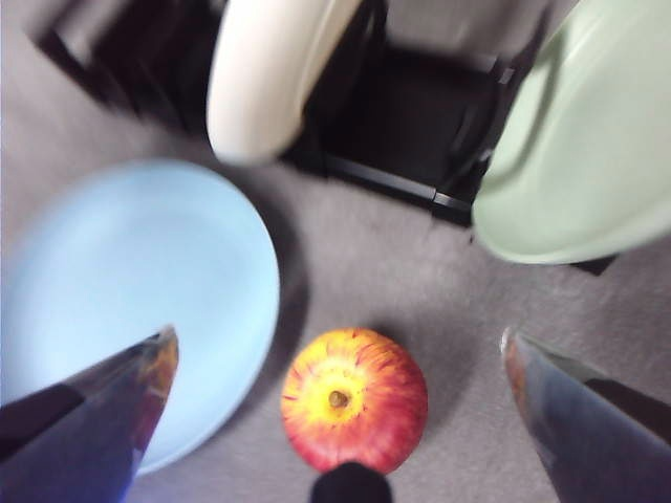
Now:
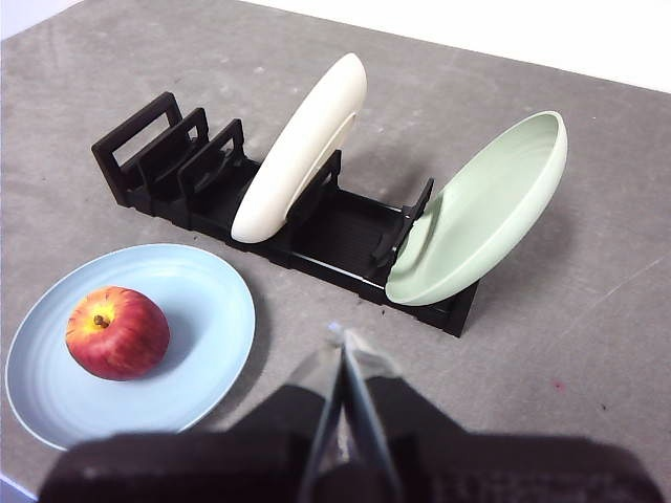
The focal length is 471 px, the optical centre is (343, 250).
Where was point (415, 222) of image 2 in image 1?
[519, 85]
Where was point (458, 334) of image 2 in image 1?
[597, 270]
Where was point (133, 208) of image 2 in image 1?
[118, 114]
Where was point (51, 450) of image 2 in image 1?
hidden
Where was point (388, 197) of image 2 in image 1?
[471, 42]
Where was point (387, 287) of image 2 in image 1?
[476, 211]
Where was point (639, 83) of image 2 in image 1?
out of view
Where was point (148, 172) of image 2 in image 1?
[112, 63]
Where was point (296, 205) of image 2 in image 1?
[314, 92]
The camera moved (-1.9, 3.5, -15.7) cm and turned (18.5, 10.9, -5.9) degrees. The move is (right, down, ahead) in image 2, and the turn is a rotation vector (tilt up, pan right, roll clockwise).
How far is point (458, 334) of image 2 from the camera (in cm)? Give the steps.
Same point in image 1: (597, 270)
Lens distortion: small
With the camera's turn undone = (597, 270) rotated by (-18.5, -10.9, 5.9) degrees = (493, 444)
Parallax in y = 444 − 334 = 110 px
Pixels from centre = 444 − 250 = 194 px
Depth = (focal length × move down − pixels from centre × move ahead) / parallax = (471 × 3.5 − 194 × (-15.7)) / 110 = (1648.5 − (-3045.8)) / 110 = 4694.3 / 110 = 42.7 cm
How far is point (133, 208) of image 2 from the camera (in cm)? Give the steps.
Same point in image 1: (118, 114)
Lens distortion: small
With the camera's turn undone = (118, 114) rotated by (-18.5, -10.9, 5.9) degrees = (19, 235)
Parallax in x = 19 − 133 = -114 px
Pixels from centre = 19 − 343 = -324 px
Depth = (focal length × move right − pixels from centre × move ahead) / parallax = (471 × (-1.9) − (-324) × (-15.7)) / (-114) = (-894.9 − 5086.8) / (-114) = -5981.7 / (-114) = 52.5 cm
